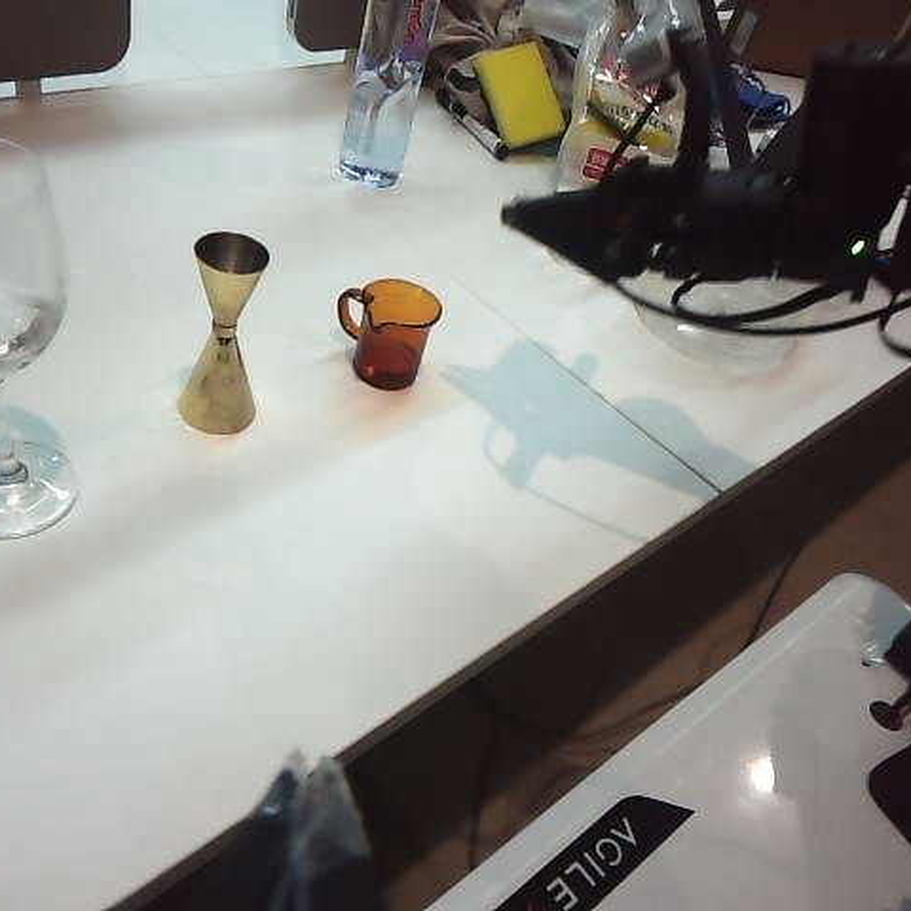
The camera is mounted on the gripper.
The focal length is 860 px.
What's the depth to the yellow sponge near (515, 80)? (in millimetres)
I'd estimate 944 millimetres.
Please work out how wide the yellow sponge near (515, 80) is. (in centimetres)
I'd estimate 7.0 centimetres.
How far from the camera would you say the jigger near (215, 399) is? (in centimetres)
Its depth is about 56.0 centimetres.
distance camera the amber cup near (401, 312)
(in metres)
0.628 metres.
